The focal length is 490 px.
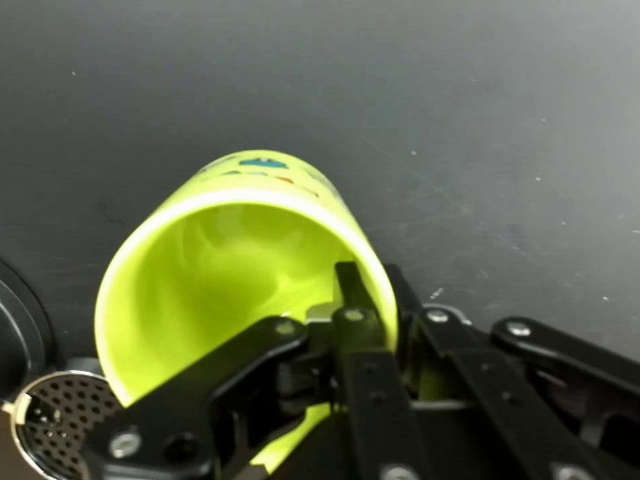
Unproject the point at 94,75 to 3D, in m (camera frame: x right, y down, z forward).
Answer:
(-0.118, -0.086, 0.248)

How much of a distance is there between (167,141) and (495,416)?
22.2 cm

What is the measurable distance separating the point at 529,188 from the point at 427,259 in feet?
0.21

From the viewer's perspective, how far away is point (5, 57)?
0.24m

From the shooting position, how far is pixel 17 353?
28.1 centimetres

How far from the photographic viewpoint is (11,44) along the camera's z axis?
24.3 centimetres

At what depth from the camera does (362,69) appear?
9.66 inches

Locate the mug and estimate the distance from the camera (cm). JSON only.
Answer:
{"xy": [227, 267], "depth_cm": 22.1}

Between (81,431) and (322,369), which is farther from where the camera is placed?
(81,431)

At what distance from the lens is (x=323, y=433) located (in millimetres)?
89

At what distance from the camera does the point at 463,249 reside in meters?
0.28

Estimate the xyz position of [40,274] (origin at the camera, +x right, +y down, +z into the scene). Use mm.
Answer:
(-172, 21, 288)

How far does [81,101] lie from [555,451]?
10.32 inches

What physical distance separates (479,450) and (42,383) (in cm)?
28.0

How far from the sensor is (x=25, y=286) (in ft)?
0.95

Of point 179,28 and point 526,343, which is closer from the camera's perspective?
point 526,343

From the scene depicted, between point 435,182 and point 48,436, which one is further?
point 48,436

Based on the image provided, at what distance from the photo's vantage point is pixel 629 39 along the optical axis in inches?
9.42
